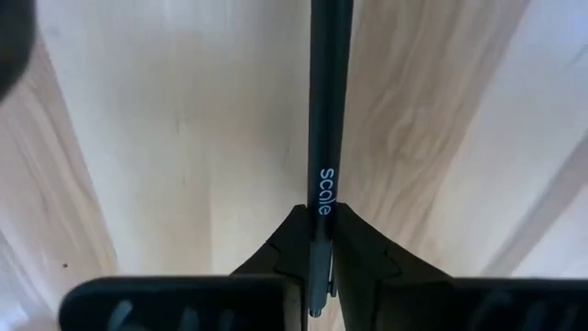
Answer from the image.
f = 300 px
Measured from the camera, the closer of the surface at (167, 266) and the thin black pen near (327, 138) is the thin black pen near (327, 138).
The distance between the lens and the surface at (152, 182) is 11 centimetres.
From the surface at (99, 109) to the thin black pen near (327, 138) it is 7 centimetres.
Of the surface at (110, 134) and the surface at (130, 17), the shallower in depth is the surface at (130, 17).
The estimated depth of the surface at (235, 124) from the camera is 10 centimetres.
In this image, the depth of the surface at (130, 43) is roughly 8 centimetres.
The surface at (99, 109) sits 9 centimetres from the camera.
